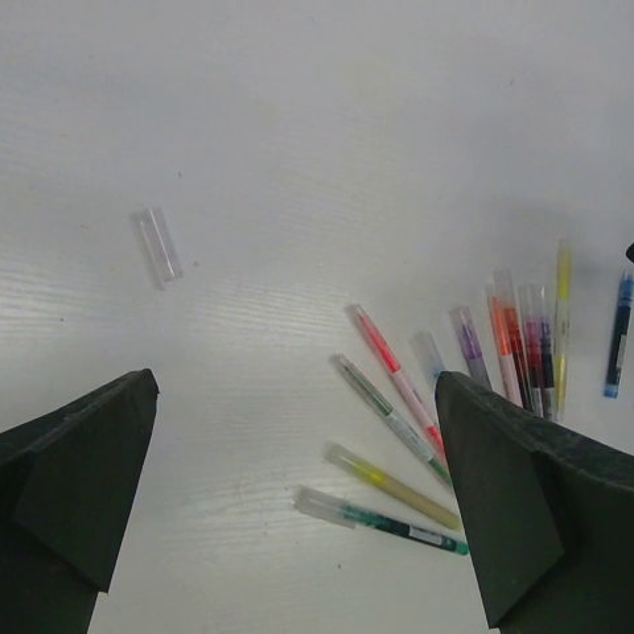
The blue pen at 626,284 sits 43.8cm from the gripper's fingertips.
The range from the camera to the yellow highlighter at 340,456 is 33.2cm.
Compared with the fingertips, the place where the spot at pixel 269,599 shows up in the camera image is lower.
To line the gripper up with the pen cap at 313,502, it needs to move 0.5cm right.
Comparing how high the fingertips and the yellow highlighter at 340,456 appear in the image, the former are higher.
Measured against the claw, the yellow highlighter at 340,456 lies right.
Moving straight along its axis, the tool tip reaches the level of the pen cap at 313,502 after 3.5cm.
